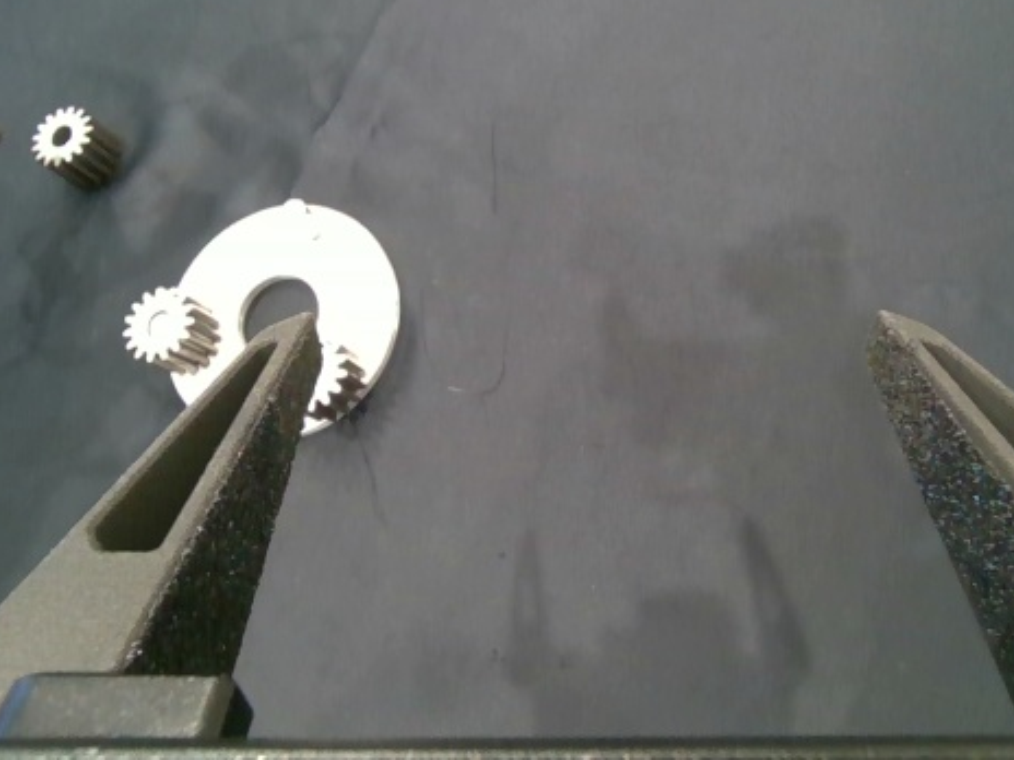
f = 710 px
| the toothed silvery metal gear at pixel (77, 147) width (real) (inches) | 2 |
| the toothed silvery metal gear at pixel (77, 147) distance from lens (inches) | 17 |
